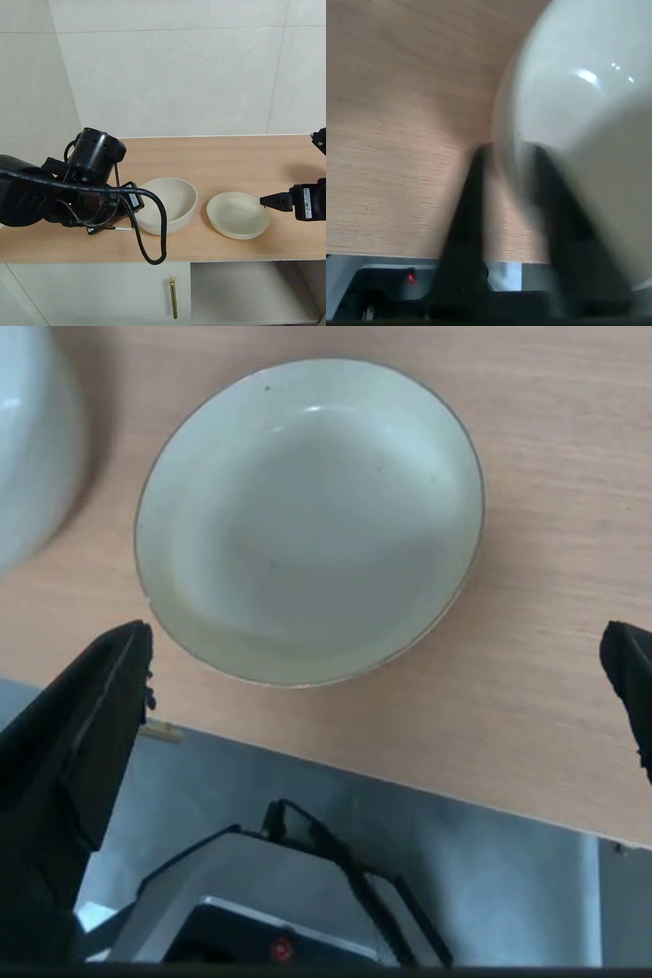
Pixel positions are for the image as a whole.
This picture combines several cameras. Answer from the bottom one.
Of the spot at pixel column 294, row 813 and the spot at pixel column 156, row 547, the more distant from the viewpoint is the spot at pixel column 294, row 813.
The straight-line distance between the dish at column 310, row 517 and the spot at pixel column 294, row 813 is 79.5 centimeters.
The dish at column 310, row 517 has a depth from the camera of 26.4 centimeters.
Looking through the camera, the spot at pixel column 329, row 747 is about 24.5 centimeters away.
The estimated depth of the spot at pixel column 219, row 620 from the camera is 26.0 centimeters.
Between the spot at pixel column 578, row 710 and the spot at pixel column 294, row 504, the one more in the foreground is the spot at pixel column 578, row 710.
